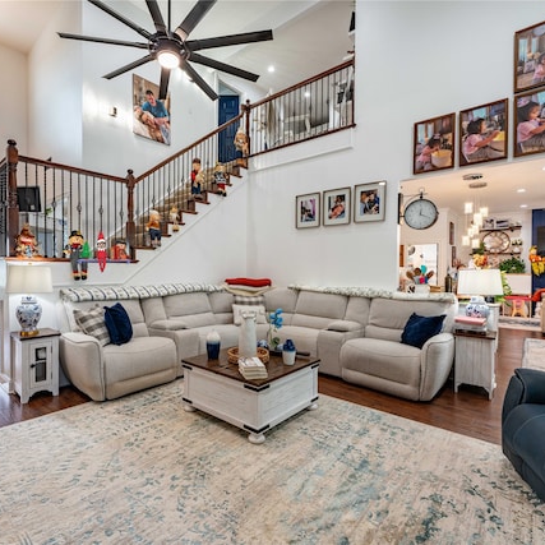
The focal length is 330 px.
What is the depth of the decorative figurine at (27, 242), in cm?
352.9
